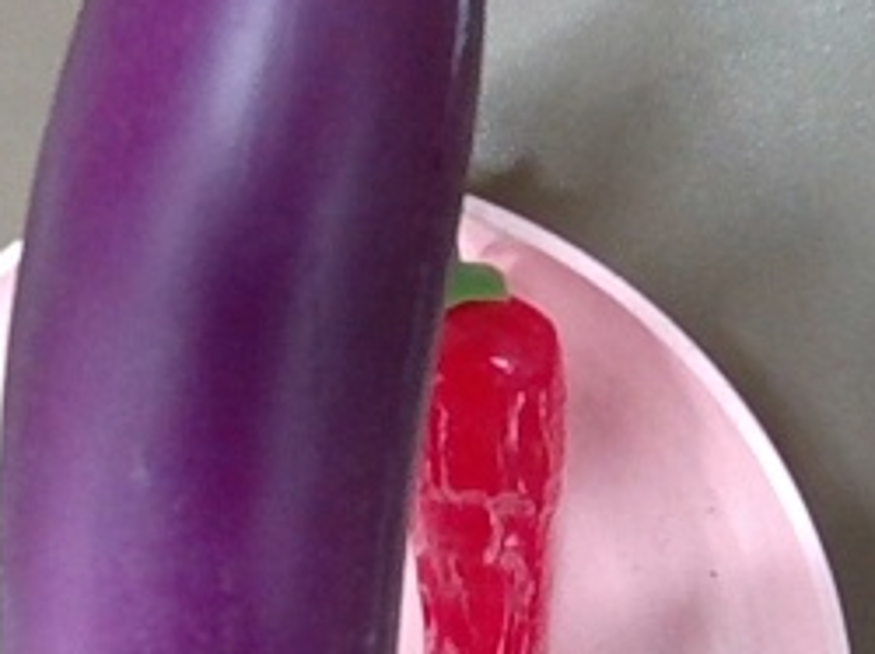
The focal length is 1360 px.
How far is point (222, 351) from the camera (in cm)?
10.8
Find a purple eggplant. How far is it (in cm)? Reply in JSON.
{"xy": [257, 152], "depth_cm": 10.3}
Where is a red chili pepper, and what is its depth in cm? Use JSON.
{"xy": [488, 487], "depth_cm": 21.4}
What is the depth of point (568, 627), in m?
0.248
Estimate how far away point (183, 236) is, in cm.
10.6
